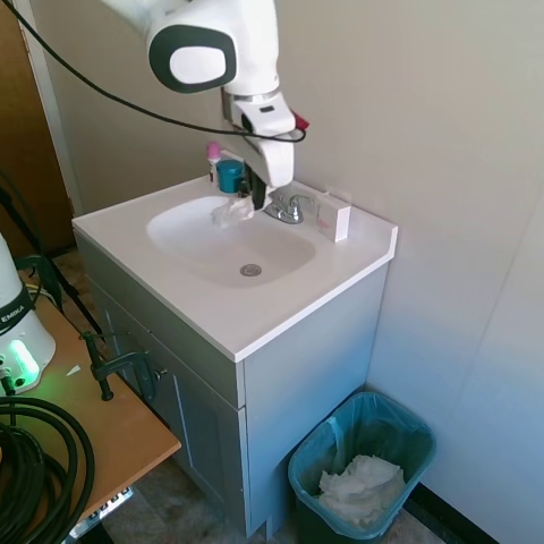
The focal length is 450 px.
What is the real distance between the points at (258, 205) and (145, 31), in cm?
31.8
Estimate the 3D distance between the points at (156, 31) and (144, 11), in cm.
9.2
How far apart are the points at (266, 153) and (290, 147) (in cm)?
3.9
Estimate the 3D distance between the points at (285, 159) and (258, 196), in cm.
14.2
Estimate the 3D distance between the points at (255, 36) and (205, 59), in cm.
7.4
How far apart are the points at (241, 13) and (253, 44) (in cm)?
3.9
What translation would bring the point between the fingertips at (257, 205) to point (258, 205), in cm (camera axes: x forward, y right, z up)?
-0.9, 0.3, -0.1
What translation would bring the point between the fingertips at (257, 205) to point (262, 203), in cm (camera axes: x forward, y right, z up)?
-0.9, 0.9, 0.3
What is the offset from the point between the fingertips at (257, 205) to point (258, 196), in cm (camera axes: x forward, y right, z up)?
-2.6, 0.4, 1.2
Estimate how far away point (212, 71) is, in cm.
58.4
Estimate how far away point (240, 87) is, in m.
0.630
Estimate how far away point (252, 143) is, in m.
0.696
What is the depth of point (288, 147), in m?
0.655
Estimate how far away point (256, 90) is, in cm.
63.2
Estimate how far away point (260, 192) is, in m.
0.782
